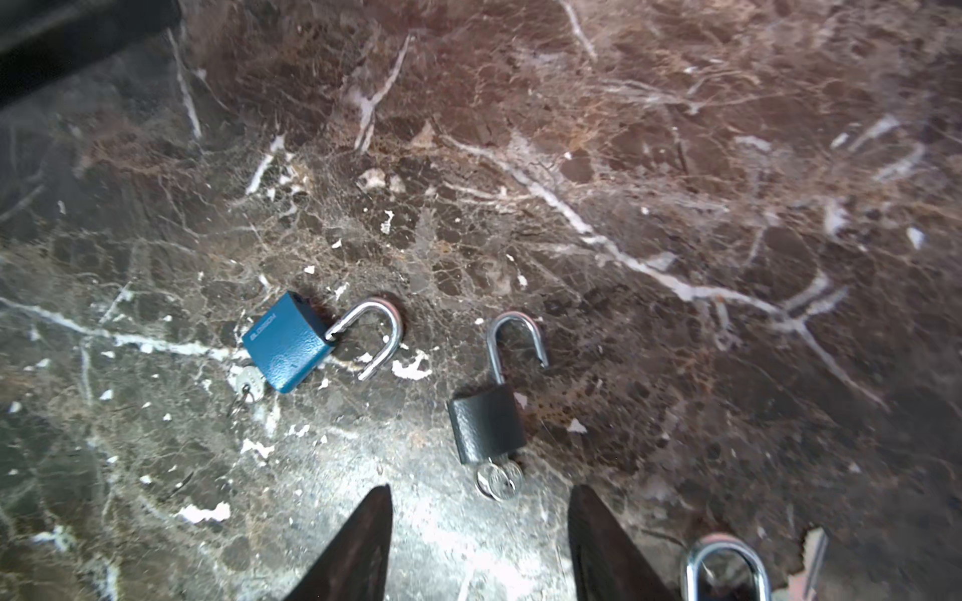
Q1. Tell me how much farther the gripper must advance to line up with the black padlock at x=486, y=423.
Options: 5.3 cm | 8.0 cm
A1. 5.3 cm

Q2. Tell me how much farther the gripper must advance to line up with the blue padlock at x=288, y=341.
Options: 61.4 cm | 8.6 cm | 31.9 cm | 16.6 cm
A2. 8.6 cm

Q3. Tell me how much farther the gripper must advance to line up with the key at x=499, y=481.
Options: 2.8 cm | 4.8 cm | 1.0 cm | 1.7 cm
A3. 4.8 cm

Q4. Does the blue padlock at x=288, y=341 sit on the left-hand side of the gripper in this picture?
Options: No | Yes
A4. Yes

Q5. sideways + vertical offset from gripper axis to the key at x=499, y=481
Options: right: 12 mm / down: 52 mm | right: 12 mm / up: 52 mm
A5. right: 12 mm / down: 52 mm

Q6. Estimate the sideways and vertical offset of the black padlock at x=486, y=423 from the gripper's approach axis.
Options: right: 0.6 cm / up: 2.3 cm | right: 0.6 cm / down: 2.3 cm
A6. right: 0.6 cm / down: 2.3 cm

